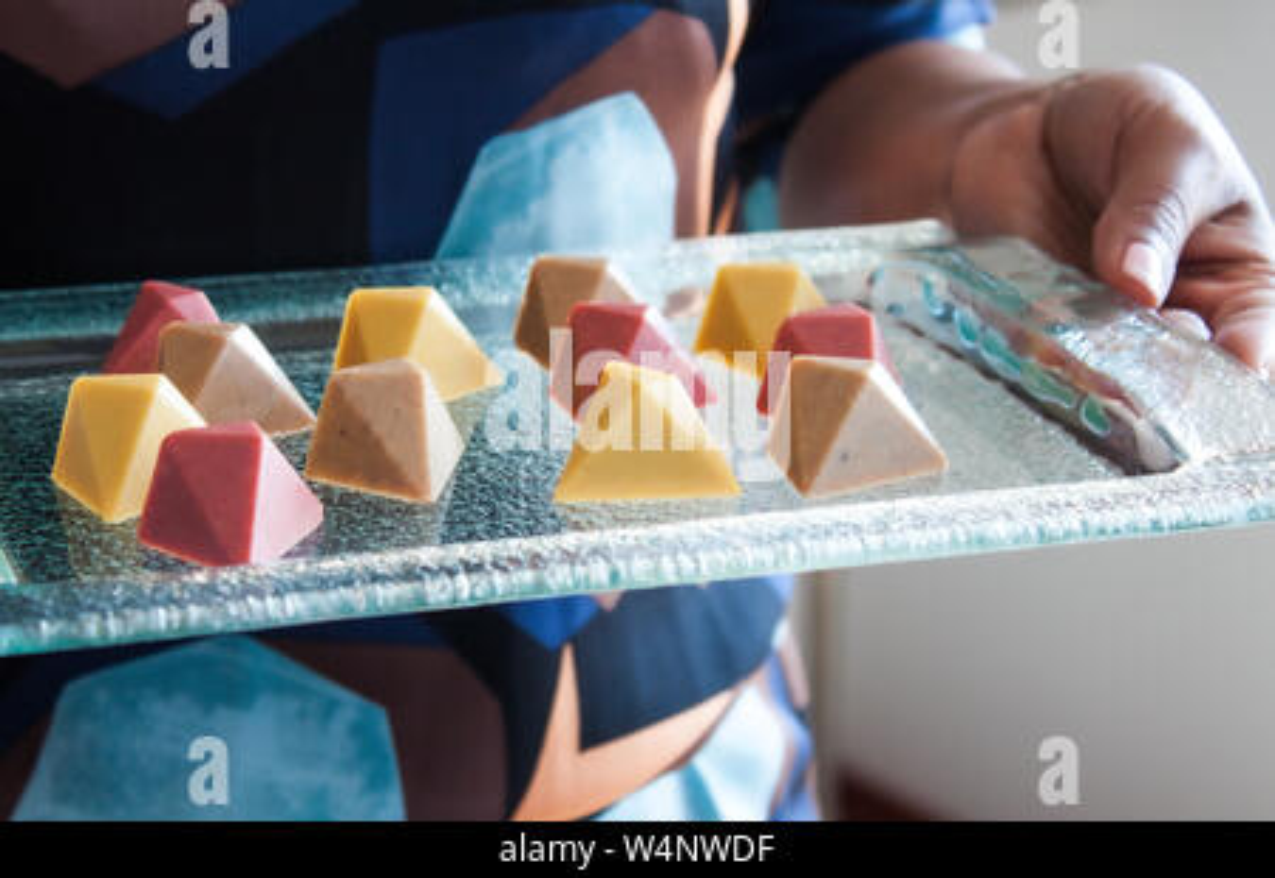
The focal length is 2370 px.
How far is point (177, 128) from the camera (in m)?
0.43
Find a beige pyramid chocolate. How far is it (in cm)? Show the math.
Position in the image: (848, 429)
Edges: (777, 409), (944, 460)
Size in the image = √((944 - 777)² + (460 - 409)²) = 175 px
Physical size ≈ 2.9 cm
Depth = focal length · physical size / size in the image = 2370 · 2.9 / 175 = 39.3 cm
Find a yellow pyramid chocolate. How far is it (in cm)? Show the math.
Position in the image: (641, 443)
Edges: (576, 437), (723, 454)
Size in the image = √((723 - 576)² + (454 - 437)²) = 148 px
Physical size ≈ 2.5 cm
Depth = focal length · physical size / size in the image = 2370 · 2.5 / 148 = 40.0 cm
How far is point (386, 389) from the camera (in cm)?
40.5
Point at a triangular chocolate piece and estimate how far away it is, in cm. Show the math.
Position in the image: (225, 499)
Edges: (148, 494), (321, 505)
Size in the image = √((321 - 148)² + (505 - 494)²) = 173 px
Physical size ≈ 2.8 cm
Depth = focal length · physical size / size in the image = 2370 · 2.8 / 173 = 38.4 cm
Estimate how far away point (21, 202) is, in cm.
42.6
